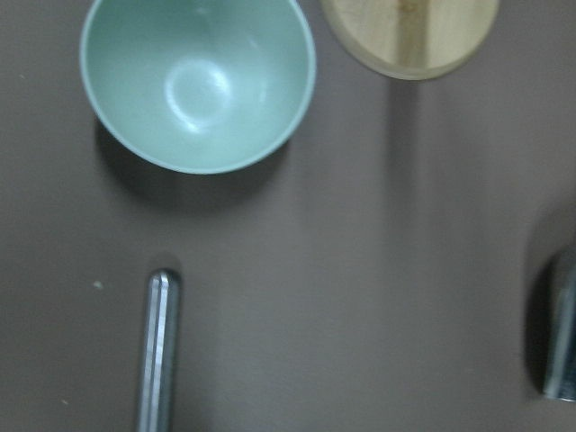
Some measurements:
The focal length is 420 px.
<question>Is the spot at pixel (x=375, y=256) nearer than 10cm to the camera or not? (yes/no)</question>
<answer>No</answer>
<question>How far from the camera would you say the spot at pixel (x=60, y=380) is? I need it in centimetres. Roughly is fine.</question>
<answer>28cm</answer>
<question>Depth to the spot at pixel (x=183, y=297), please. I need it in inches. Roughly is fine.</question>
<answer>12in</answer>
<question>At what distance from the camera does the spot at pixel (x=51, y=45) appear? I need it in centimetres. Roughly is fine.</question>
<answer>28cm</answer>
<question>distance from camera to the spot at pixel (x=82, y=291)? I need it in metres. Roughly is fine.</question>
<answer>0.28m</answer>
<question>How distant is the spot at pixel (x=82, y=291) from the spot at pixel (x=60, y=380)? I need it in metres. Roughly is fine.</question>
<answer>0.06m</answer>
